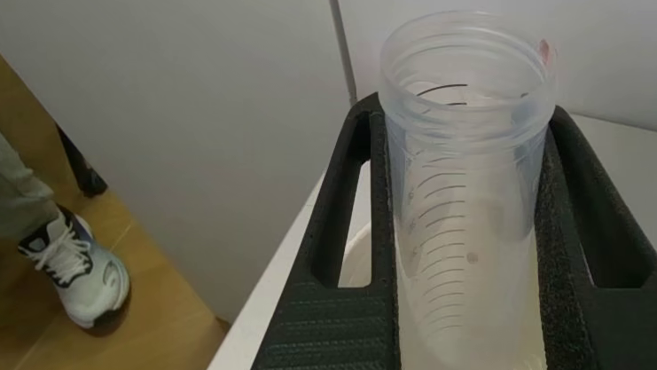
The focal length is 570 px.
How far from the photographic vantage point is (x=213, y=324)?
114.0 centimetres

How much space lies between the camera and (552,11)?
274 millimetres

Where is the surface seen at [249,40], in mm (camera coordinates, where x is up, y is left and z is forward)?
(108, 57, 427)

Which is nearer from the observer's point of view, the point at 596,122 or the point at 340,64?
the point at 596,122

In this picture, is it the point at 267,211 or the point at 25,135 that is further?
the point at 25,135

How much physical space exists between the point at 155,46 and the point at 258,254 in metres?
0.36

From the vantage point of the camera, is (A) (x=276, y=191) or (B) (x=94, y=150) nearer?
(A) (x=276, y=191)

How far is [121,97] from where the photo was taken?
2.021ft

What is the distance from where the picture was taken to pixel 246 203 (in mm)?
672

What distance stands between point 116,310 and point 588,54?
1.09 meters

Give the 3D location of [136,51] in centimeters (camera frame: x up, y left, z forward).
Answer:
(11.9, 16.8, 52.3)

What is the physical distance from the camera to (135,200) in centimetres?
84.5

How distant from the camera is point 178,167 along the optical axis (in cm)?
68.9

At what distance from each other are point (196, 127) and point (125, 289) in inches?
27.63

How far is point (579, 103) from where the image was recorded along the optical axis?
1.034 feet

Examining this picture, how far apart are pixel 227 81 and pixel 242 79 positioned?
0.02m

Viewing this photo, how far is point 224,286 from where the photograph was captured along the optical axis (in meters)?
0.96

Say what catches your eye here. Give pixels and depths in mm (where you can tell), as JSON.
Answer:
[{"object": "empty test tube", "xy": [467, 169]}, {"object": "wooden floor", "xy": [22, 365], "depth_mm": 1189}]
